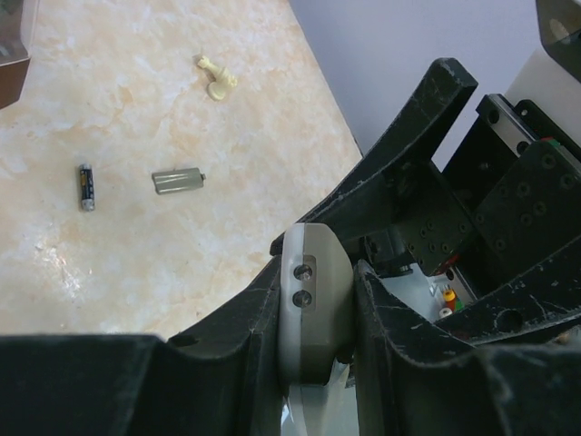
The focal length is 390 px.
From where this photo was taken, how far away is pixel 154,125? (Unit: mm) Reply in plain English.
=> About 446 mm.
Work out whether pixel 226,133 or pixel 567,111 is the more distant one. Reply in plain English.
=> Pixel 226,133, I'd say.
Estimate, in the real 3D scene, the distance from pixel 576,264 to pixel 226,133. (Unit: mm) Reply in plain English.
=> I'd say 461 mm.
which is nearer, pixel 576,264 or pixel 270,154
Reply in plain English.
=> It looks like pixel 576,264 is nearer.
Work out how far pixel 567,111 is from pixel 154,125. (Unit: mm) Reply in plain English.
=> Just about 404 mm.
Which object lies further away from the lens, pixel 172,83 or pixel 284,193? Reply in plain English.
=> Pixel 284,193 is more distant.
